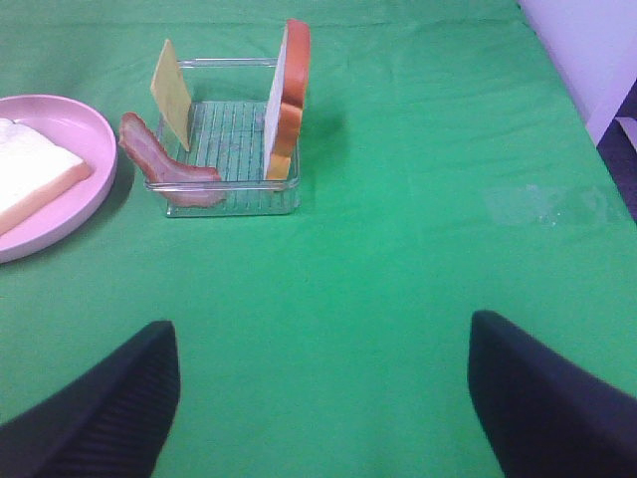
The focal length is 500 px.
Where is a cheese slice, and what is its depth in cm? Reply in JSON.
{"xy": [38, 169], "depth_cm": 46.4}
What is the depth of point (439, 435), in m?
0.342
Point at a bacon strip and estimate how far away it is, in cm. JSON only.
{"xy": [137, 139], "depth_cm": 41.9}
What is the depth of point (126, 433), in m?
0.090
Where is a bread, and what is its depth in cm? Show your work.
Location: (284, 110)
Opposite edges: (273, 178), (299, 21)
Apparent size = √((299 − 273)² + (178 − 21)²) = 159 px
Actual size ≈ 13.9 cm
Distance = focal length × actual size ÷ apparent size = 500 × 13.9 ÷ 159 = 43.7 cm
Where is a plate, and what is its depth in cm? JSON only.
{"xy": [65, 119], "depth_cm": 52.5}
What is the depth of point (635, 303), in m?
0.411
